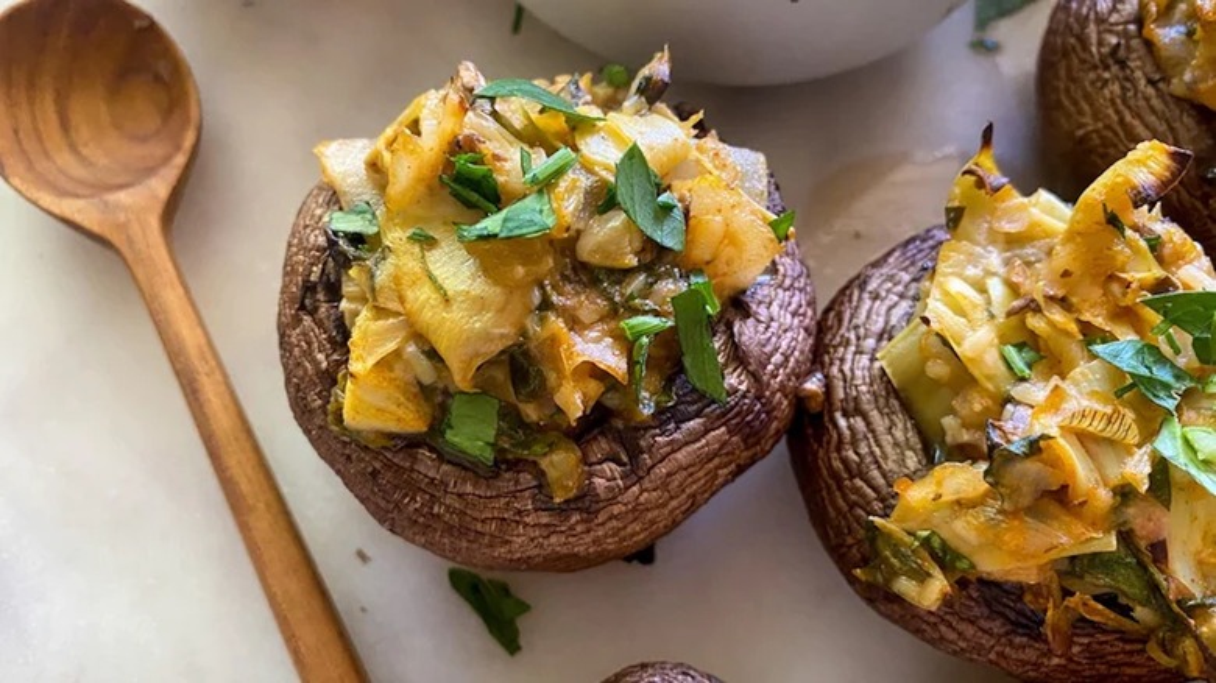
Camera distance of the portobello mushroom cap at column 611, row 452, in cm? Approximately 30.7 centimeters.
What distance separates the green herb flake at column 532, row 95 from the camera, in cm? Approximately 30.4 centimeters.
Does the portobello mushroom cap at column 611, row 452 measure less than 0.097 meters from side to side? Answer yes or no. Yes.
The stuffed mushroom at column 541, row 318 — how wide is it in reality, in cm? Approximately 7.7 centimeters.
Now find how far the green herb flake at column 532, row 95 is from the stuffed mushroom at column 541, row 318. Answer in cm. Approximately 3.3 centimeters.
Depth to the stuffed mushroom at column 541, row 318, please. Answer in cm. Approximately 29.7 centimeters.
